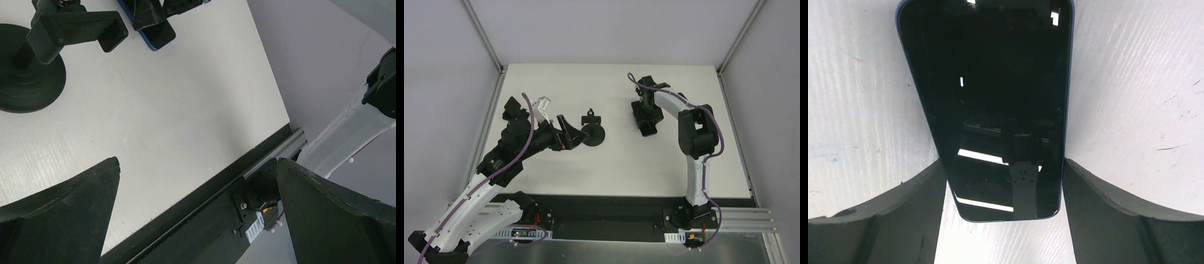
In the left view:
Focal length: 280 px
<question>Looking down the gripper's axis, how far ahead of the tips is the phone stand at column 18, row 77? [millimeters] Tell me briefly.</question>
<answer>Estimated 176 millimetres.</answer>
<question>Measure the sideways offset of the phone stand at column 18, row 77 from the jaws. [millimeters] Tell me briefly.</question>
<answer>Best guess: 216 millimetres to the left.</answer>
